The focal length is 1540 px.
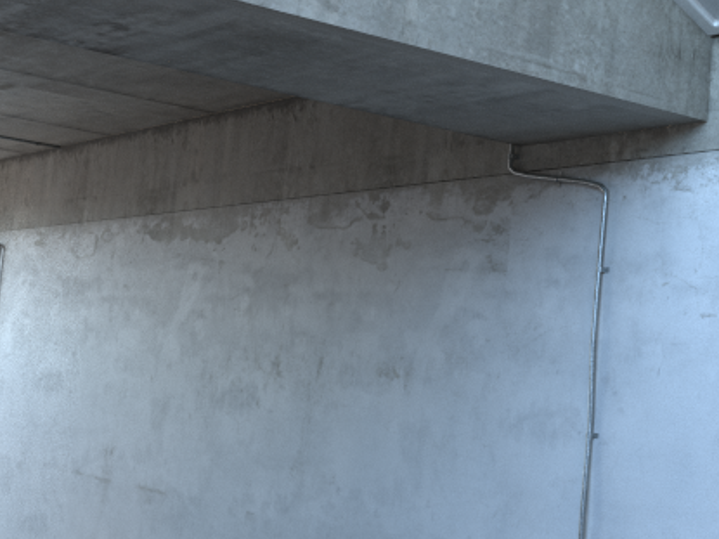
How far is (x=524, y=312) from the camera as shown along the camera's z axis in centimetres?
699

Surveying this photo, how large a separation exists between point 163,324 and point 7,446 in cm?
235

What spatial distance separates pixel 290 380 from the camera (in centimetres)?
841

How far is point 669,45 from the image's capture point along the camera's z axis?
615cm

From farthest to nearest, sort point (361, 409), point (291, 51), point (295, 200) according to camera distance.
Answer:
point (295, 200)
point (361, 409)
point (291, 51)

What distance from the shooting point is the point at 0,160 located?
1207 cm

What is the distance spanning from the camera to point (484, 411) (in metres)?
7.12

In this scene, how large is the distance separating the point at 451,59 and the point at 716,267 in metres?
1.43

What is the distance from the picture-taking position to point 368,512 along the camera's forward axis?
304 inches

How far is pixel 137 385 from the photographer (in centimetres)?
978

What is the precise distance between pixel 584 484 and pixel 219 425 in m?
2.99

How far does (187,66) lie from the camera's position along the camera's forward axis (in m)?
6.00

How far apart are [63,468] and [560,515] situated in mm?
4806

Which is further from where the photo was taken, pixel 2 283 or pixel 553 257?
pixel 2 283

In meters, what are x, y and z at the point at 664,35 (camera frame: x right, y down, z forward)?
(1.20, -0.92, 6.14)

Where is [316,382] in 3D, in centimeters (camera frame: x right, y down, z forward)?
(-23, 60, 822)

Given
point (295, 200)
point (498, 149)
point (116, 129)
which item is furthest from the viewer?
point (116, 129)

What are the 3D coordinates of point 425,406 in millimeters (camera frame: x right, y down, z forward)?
(312, 658, 7465)

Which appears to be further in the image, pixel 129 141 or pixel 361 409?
pixel 129 141

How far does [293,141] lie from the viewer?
28.5ft

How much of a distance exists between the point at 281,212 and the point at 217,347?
37.6 inches

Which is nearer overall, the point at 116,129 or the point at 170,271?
the point at 170,271

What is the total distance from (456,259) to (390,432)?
941 mm
